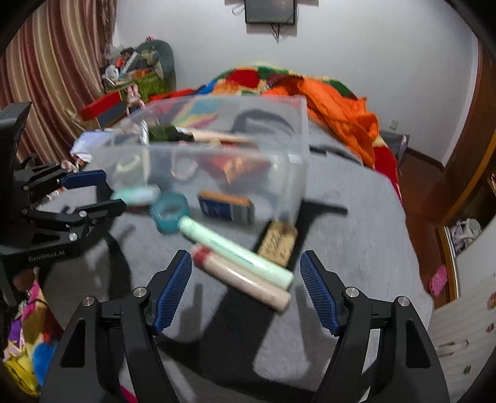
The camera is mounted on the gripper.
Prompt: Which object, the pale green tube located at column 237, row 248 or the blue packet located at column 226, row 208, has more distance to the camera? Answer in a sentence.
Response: Of the pale green tube located at column 237, row 248 and the blue packet located at column 226, row 208, the camera is farther from the blue packet.

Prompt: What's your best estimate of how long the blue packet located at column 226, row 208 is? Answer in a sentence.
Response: The length of the blue packet located at column 226, row 208 is about 2.1 inches.

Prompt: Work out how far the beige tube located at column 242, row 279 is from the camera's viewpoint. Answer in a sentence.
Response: The distance from the camera to the beige tube located at column 242, row 279 is 5.1 inches.

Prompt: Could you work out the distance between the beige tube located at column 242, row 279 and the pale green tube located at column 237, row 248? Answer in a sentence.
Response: The distance separating the beige tube located at column 242, row 279 and the pale green tube located at column 237, row 248 is roughly 1.0 inches.

